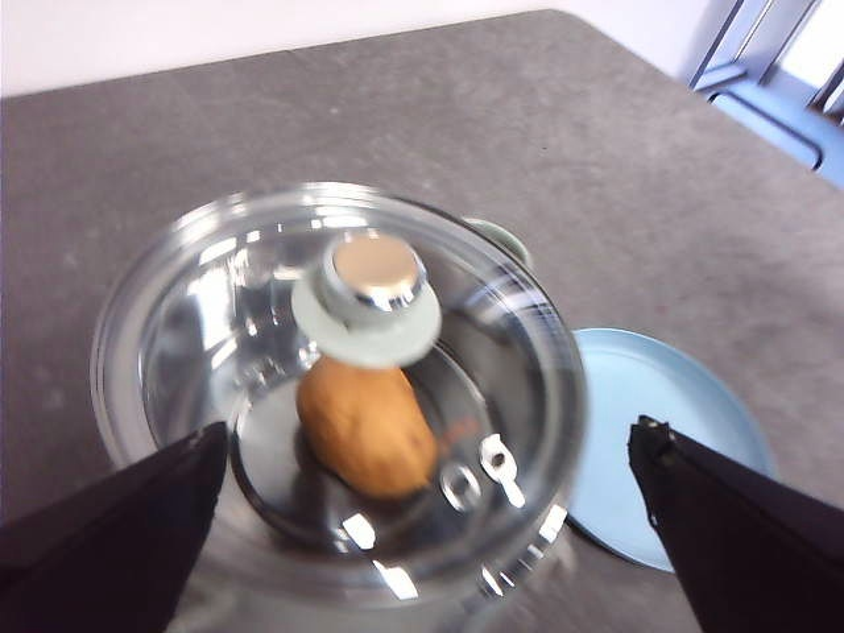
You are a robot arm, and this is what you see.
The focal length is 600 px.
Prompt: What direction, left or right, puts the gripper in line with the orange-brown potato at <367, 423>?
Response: left

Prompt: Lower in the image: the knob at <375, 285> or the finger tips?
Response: the finger tips

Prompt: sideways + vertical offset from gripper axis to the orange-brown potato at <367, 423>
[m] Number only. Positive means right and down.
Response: -0.034, 0.093

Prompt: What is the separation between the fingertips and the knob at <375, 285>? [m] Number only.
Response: 0.138

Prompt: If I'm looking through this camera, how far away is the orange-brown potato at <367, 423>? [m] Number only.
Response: 0.318

